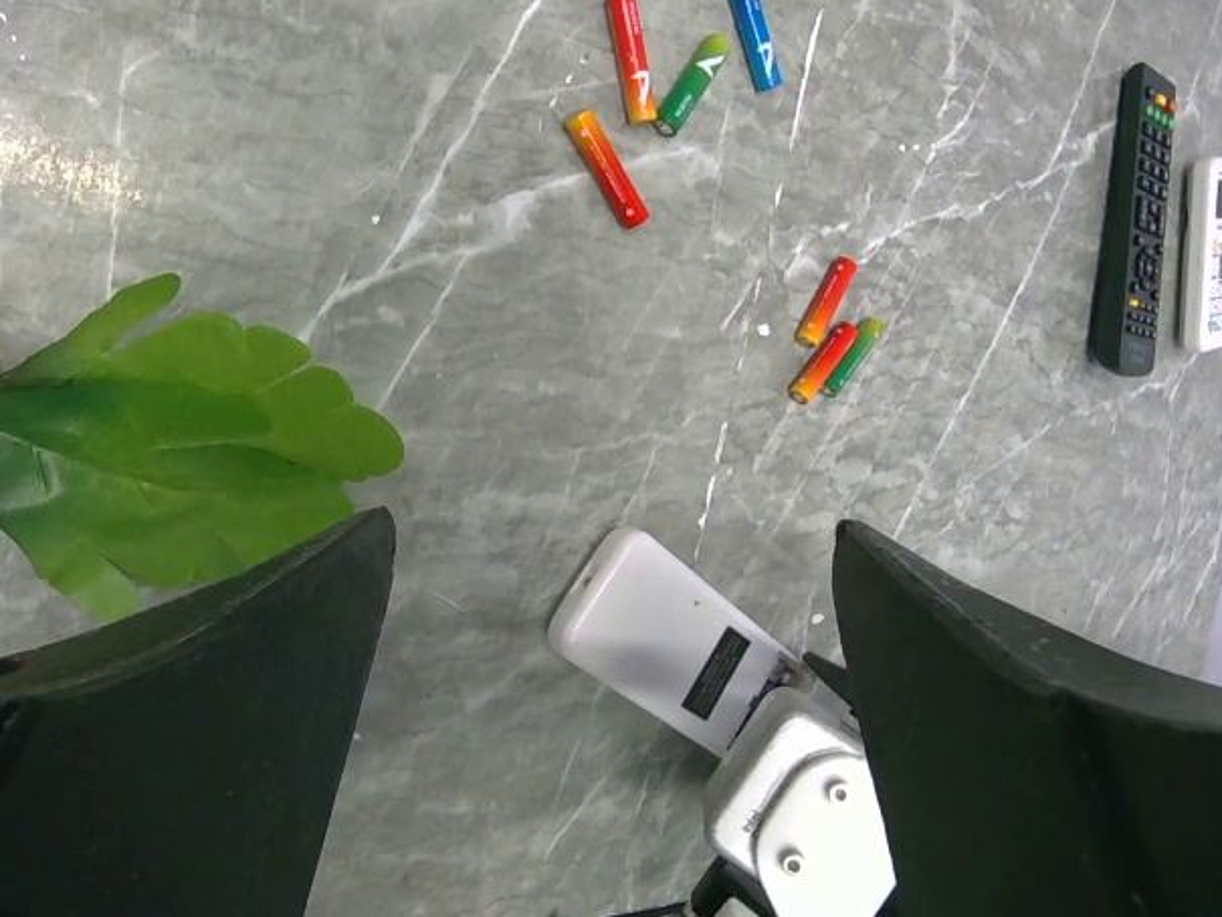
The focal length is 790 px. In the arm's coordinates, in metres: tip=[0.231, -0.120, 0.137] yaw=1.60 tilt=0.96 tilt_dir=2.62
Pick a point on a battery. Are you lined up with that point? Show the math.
Battery: pixel (683, 95)
Where the gripper would land if it went straight down: (387, 457)
Offset right in the image ≈ 0.106 m
Offset up in the image ≈ 0.128 m
Image right, in the arm's axes = (cos(yaw), sin(yaw)) = (cos(1.60), sin(1.60)) = (-0.029, 1.000)
Image up, in the arm's axes = (-sin(yaw), cos(yaw)) = (-1.000, -0.029)
Move = offset right × image right + offset up × image up = 0.106 × (-0.029, 1.000) + 0.128 × (-1.000, -0.029) = (-0.131, 0.102) m
New position = tip + move = (0.231, -0.120) + (-0.131, 0.102) = (0.100, -0.018) m
Length of the move = √((-0.131)² + 0.102²) = 0.166 m
Lined up (within 0.02 m)? 0.166 ≥ 0.02, so no
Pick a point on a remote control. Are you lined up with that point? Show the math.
Remote control: pixel (1124, 312)
Where the gripper would land if it went straight down: (387, 457)
Offset right in the image ≈ 0.432 m
Offset up in the image ≈ 0.062 m
Image right, in the arm's axes = (cos(yaw), sin(yaw)) = (cos(1.60), sin(1.60)) = (-0.029, 1.000)
Image up, in the arm's axes = (-sin(yaw), cos(yaw)) = (-1.000, -0.029)
Move = offset right × image right + offset up × image up = 0.432 × (-0.029, 1.000) + 0.062 × (-1.000, -0.029) = (-0.075, 0.430) m
New position = tip + move = (0.231, -0.120) + (-0.075, 0.430) = (0.156, 0.310) m
Length of the move = √((-0.075)² + 0.430²) = 0.436 m
Lined up (within 0.02 m)? 0.436 ≥ 0.02, so no
